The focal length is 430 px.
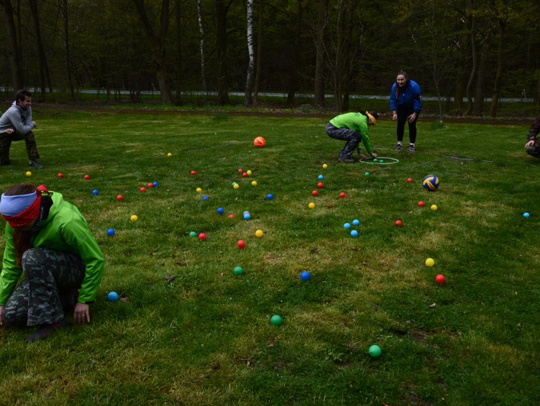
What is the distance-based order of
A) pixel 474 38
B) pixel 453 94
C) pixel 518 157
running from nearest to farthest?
pixel 518 157, pixel 474 38, pixel 453 94

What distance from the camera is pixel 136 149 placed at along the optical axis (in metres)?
12.2

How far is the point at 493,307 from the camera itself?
380 centimetres

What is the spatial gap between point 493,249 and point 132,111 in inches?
867

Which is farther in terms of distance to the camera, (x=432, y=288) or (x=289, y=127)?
(x=289, y=127)

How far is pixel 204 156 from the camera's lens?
11045 mm

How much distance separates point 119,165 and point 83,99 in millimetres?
27494

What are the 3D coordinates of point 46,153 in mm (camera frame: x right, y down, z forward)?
(-6034, -1324, 11447)

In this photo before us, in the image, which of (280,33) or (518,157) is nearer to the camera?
(518,157)

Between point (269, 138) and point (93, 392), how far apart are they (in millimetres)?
11707

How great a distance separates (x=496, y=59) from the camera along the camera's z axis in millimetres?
31359

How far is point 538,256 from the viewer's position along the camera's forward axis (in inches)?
193

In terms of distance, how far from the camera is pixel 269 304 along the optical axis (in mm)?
3854

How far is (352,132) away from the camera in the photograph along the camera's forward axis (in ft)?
31.9

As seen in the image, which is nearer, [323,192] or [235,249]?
[235,249]

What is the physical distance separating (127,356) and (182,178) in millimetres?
5814

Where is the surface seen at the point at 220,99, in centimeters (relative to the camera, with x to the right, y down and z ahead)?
(-333, -694, 2856)

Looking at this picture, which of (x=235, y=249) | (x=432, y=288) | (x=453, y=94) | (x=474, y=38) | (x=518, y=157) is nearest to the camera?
(x=432, y=288)

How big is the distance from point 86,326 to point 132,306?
0.44 meters

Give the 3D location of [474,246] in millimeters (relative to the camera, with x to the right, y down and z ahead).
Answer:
(2481, 523, 5170)

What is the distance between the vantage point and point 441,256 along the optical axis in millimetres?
4846

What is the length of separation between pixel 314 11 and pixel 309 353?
30.8 m

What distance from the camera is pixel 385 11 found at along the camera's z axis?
1199 inches
